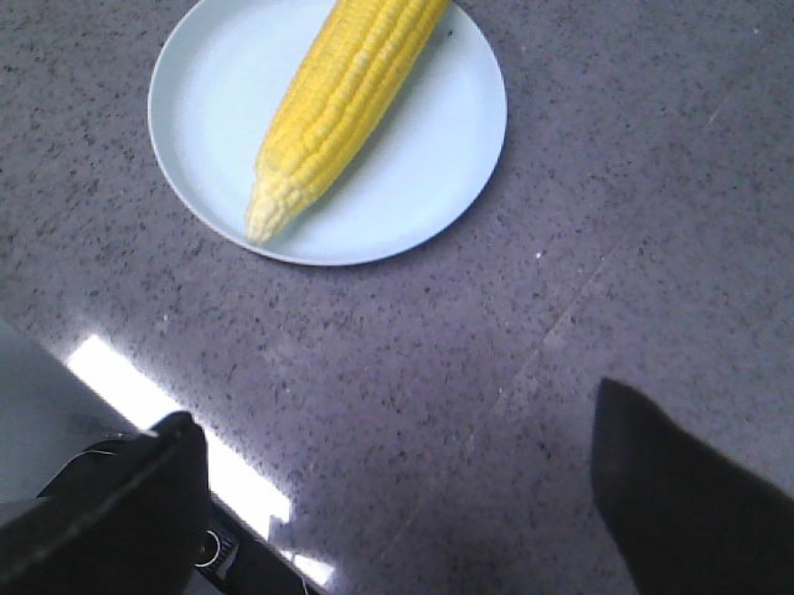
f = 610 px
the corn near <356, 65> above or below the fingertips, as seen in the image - above
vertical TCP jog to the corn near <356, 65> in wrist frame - up 2.6 in
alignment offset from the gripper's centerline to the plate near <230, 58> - left 3.8 in / up 2.7 in
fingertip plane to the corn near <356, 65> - 8.3 in
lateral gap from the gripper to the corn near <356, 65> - left 0.9 in
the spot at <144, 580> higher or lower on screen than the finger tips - lower
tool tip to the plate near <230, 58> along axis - 10.5 in
